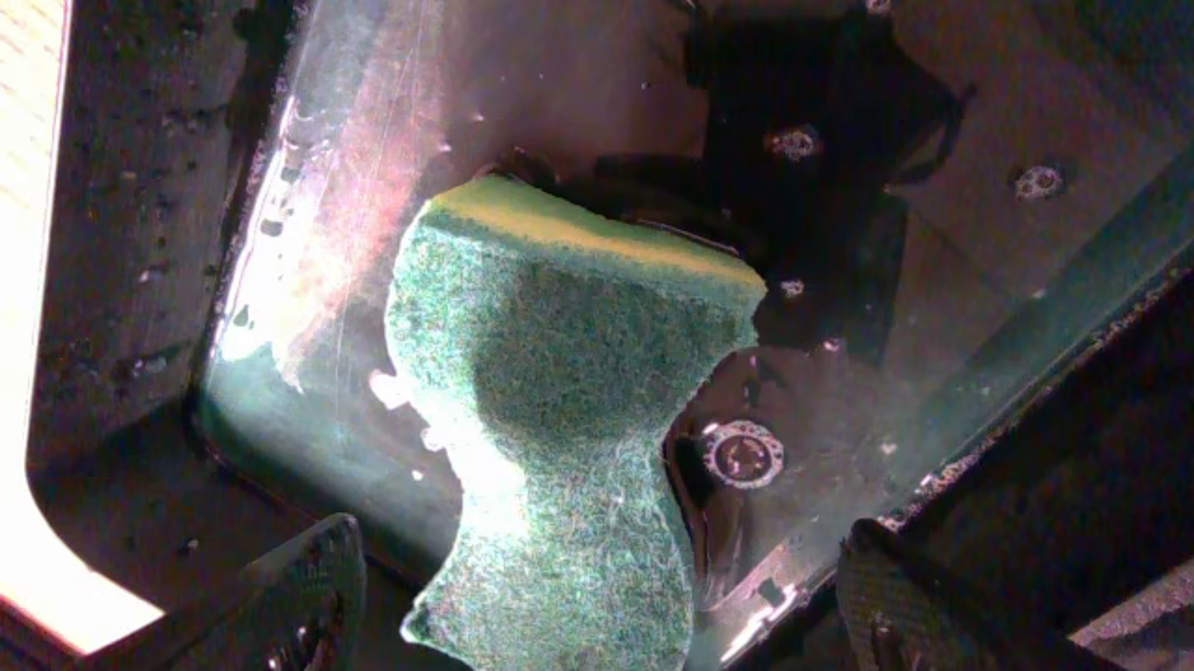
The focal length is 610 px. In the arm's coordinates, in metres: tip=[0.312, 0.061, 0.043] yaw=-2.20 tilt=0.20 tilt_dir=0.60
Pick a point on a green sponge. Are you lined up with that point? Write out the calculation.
Green sponge: at (558, 429)
Going straight down, the gripper lands at: (620, 464)
Error right in the picture ≈ -0.012 m
Error up in the picture ≈ 0.008 m
Picture right, in the arm's axes = (cos(yaw), sin(yaw)) = (cos(-2.20), sin(-2.20)) = (-0.589, -0.808)
Picture up, in the arm's axes = (-sin(yaw), cos(yaw)) = (0.808, -0.589)
Move = error right * picture right + error up * picture up = -0.012 * (-0.589, -0.808) + 0.008 * (0.808, -0.589) = (0.014, 0.005) m
Target = tip + move = (0.312, 0.061) + (0.014, 0.005) = (0.326, 0.066) m
Distance to move = sqrt(0.014^2 + 0.005^2) = 0.015 m
Lined up (within 0.02 m)? 0.015 < 0.02, so yes
